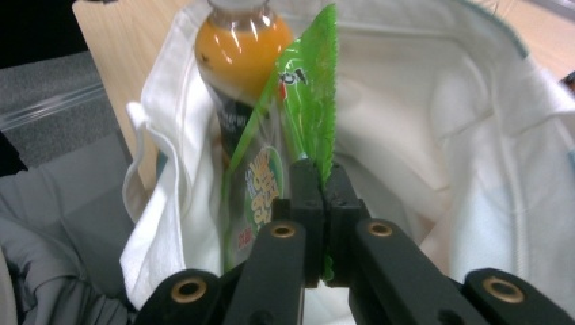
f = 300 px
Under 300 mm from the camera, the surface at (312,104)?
Yes.
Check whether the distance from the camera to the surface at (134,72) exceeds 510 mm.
No.
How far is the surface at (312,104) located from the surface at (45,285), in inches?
10.5 in.
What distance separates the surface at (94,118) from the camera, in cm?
119.4 cm.
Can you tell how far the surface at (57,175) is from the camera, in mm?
310 mm.
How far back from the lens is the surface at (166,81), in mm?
220 mm.
